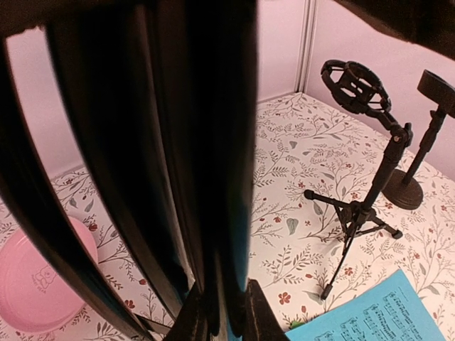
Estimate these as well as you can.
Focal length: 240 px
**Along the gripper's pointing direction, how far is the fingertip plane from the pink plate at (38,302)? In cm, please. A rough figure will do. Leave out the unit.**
6

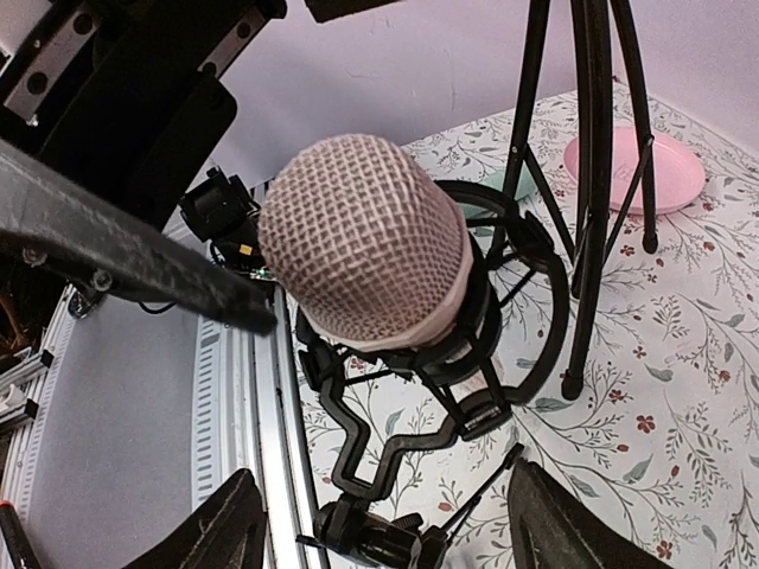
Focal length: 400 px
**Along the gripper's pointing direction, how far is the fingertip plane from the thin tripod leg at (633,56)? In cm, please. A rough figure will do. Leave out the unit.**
19

